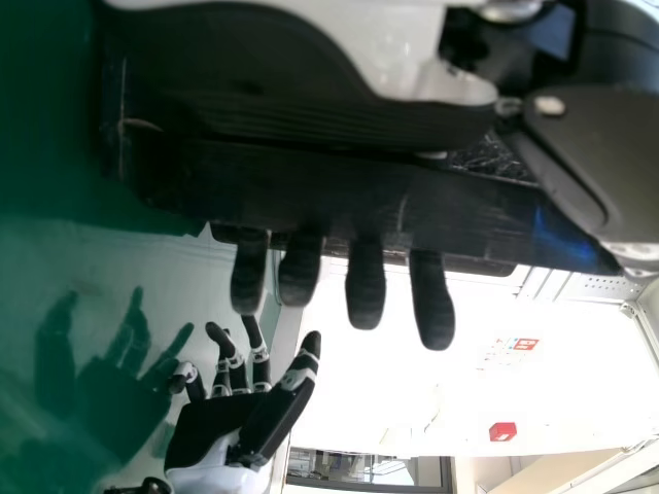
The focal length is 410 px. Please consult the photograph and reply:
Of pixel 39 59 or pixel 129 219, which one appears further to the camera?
pixel 129 219

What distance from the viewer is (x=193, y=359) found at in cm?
32.6

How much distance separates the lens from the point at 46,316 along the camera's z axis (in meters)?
0.137

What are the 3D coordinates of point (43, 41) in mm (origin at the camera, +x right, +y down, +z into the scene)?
(-103, -68, 108)

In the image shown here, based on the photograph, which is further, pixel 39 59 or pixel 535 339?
pixel 535 339

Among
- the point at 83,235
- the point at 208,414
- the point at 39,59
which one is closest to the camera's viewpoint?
the point at 39,59

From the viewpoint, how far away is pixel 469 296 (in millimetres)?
811

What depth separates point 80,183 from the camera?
0.149 m

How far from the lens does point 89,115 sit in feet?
0.473

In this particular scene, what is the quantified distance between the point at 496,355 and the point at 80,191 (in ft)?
3.145

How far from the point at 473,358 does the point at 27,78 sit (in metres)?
0.992

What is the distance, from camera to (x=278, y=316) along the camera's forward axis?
784 millimetres

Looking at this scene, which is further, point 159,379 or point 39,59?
point 159,379

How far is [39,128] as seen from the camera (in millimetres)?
118

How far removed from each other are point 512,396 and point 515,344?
217 mm

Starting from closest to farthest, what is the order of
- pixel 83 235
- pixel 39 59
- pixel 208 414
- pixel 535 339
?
pixel 39 59, pixel 83 235, pixel 208 414, pixel 535 339

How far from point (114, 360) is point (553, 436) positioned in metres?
1.312

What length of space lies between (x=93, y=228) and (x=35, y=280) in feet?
0.135

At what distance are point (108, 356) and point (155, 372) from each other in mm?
70

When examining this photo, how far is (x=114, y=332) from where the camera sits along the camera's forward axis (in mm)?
194

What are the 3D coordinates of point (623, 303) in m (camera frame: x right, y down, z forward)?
(0.634, 0.147, 0.758)

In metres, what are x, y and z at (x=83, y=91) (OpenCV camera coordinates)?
(-0.103, -0.060, 0.138)

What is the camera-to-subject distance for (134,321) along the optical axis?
21.6 centimetres
